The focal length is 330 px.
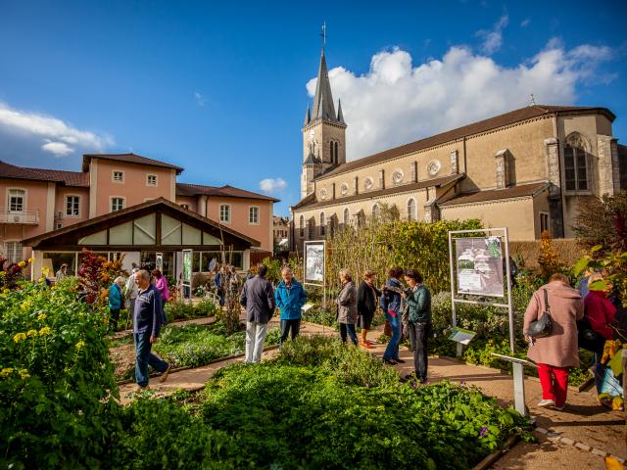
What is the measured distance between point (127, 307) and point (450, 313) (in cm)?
919

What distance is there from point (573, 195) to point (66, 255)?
3673cm

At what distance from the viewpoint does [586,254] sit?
6.81ft

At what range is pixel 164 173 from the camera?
2712cm

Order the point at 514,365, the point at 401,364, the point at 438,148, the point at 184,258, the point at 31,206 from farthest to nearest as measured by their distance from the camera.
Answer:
the point at 438,148 > the point at 31,206 > the point at 184,258 > the point at 401,364 > the point at 514,365

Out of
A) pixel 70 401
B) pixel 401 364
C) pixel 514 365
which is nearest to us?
pixel 70 401

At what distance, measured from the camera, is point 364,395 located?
4043 millimetres

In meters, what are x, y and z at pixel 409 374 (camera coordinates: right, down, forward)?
(1.58, 2.31, 5.46)

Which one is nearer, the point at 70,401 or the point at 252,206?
the point at 70,401

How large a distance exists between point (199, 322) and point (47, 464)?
8.84 meters

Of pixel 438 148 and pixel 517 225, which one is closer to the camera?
pixel 517 225

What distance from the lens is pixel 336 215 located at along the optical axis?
137ft

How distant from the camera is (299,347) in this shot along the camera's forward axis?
5.88 m

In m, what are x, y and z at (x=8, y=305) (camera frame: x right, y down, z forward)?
(-3.26, 0.76, 3.52)

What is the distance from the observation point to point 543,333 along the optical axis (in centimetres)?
425

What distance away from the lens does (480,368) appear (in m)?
5.95

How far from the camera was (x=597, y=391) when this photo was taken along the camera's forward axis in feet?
15.6

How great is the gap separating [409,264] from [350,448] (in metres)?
9.48

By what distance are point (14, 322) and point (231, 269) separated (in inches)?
244

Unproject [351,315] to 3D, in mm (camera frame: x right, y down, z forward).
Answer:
(765, 1639, 6688)

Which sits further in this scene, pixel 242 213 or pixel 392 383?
pixel 242 213

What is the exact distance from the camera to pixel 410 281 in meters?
5.50

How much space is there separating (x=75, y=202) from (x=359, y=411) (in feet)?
92.3
